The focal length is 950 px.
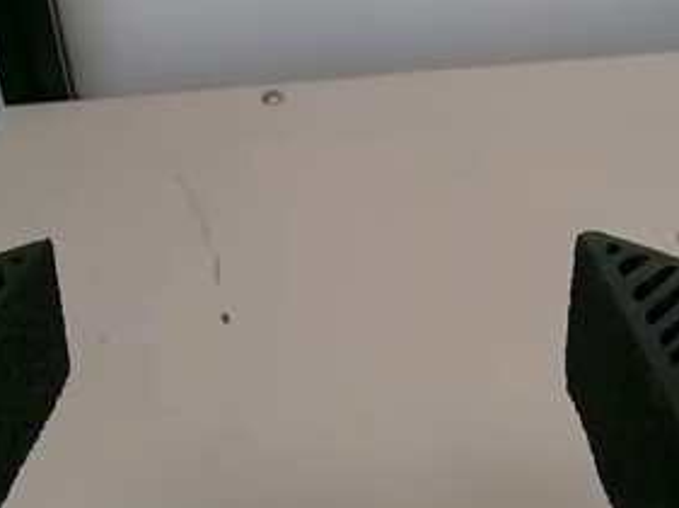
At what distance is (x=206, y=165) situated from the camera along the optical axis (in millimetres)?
537

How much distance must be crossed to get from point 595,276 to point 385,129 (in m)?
0.453

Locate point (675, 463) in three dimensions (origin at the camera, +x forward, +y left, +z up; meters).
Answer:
(0.093, -0.034, -0.021)

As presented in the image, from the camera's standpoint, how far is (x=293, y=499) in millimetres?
354

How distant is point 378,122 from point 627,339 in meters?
0.475

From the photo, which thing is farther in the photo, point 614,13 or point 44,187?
point 614,13

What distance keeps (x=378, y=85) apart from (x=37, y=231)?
0.238 metres

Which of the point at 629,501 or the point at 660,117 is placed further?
the point at 660,117

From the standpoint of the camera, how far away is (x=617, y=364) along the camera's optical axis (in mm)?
113

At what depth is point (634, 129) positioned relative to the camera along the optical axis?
0.563 m

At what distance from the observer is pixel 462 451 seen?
37.0 cm

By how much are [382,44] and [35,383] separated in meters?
0.562

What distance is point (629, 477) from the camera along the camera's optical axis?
0.109m

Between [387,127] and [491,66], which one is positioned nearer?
[387,127]

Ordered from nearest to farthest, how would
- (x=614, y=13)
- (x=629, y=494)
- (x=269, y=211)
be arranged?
(x=629, y=494), (x=269, y=211), (x=614, y=13)

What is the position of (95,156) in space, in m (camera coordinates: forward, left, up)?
(0.548, 0.140, 0.056)

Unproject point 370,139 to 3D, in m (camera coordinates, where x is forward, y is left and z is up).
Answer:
(0.556, -0.019, 0.068)

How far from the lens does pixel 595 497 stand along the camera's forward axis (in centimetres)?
35.1

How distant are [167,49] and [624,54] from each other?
33.1cm

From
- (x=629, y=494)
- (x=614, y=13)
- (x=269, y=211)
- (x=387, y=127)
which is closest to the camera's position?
(x=629, y=494)

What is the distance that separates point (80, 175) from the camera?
1.746 feet

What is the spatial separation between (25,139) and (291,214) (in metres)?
0.179

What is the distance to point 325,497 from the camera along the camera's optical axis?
1.160 ft
